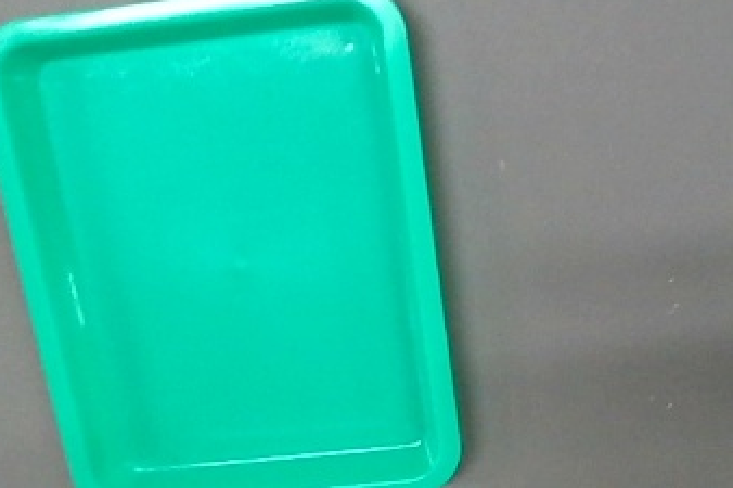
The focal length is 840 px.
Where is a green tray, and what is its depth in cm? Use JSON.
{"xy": [209, 159], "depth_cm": 54.2}
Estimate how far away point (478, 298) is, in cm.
55.5
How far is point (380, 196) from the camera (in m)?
0.54
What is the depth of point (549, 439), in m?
0.58
